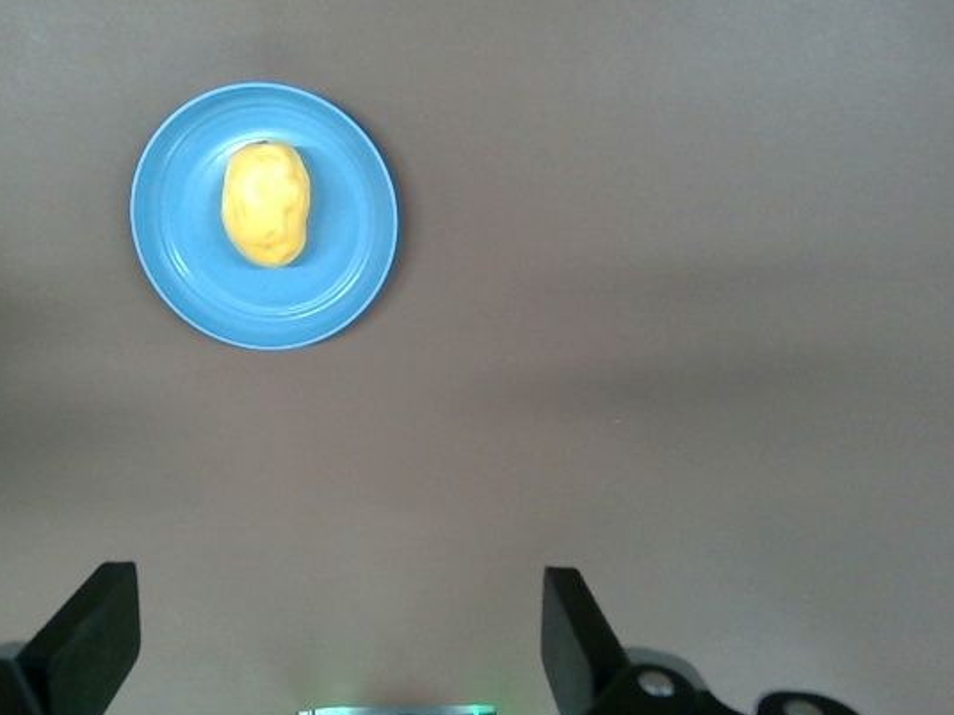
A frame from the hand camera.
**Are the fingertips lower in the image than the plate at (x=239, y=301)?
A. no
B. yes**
B

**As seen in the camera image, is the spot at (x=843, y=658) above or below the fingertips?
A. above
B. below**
B

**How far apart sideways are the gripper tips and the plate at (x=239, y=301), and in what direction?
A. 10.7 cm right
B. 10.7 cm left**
B

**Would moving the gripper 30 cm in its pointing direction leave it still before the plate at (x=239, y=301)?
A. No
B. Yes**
B

